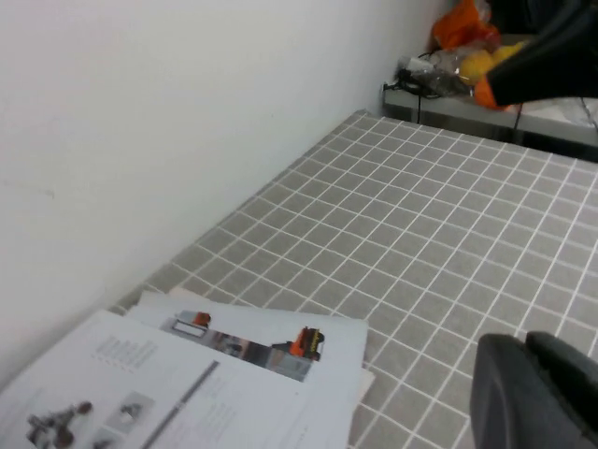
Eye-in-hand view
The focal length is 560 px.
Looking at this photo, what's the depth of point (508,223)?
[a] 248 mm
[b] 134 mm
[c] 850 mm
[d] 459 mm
c
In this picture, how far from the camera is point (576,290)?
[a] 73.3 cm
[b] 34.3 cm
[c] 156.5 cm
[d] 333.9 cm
a
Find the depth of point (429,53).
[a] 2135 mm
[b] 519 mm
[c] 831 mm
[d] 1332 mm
d
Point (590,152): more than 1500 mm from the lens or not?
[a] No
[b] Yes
a
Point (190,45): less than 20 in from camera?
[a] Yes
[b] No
b
